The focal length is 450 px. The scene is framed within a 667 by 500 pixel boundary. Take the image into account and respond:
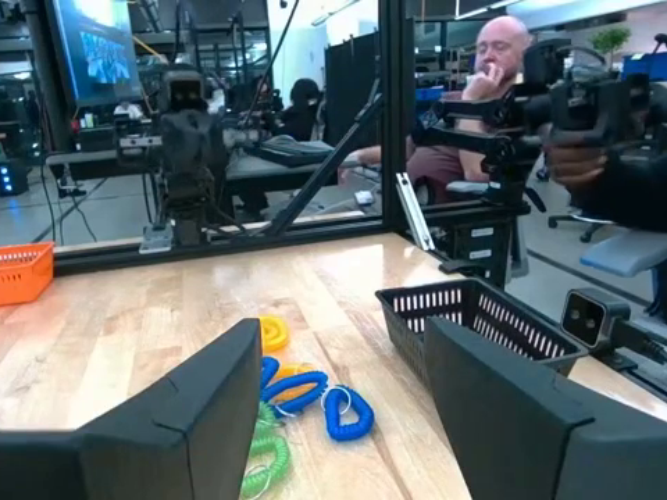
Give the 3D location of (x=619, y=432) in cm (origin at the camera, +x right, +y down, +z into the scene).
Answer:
(3.5, 2.3, 5.8)

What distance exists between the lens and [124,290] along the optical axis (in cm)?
61.0

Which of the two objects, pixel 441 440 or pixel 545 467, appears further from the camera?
pixel 441 440

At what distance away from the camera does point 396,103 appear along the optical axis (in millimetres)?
758

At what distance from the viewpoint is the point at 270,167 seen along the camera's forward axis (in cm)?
118.8

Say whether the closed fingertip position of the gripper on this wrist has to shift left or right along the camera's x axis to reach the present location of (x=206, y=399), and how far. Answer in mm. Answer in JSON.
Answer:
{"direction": "left", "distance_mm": 20}

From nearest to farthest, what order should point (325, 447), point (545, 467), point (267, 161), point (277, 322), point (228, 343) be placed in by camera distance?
point (545, 467)
point (228, 343)
point (325, 447)
point (277, 322)
point (267, 161)

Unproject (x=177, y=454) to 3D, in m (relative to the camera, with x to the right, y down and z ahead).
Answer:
(-0.019, 0.025, 0.053)

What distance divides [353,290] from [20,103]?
205.18 inches

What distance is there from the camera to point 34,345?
0.474m

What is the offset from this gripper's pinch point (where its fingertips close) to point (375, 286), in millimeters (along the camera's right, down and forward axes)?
(53, 28, 490)

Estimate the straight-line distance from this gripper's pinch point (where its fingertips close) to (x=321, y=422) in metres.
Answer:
0.266

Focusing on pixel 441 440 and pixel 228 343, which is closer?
pixel 228 343

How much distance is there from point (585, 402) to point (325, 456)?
28.1 cm

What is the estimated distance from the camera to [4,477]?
1.33 inches

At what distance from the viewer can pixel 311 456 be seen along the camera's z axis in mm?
316

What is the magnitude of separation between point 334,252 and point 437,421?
0.412 m

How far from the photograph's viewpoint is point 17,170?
4.704 m

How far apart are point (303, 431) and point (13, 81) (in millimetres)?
5393

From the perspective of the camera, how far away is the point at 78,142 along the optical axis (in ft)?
3.555

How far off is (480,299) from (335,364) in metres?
0.158

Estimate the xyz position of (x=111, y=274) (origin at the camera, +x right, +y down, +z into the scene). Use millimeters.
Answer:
(-343, 38, 669)

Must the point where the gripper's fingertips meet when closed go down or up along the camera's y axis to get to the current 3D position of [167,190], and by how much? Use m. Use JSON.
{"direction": "up", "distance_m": 0.112}

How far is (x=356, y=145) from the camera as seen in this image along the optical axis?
29.87 inches

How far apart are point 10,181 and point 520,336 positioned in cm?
585.6

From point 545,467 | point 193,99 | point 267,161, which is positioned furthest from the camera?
point 267,161

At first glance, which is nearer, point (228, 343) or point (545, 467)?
point (545, 467)
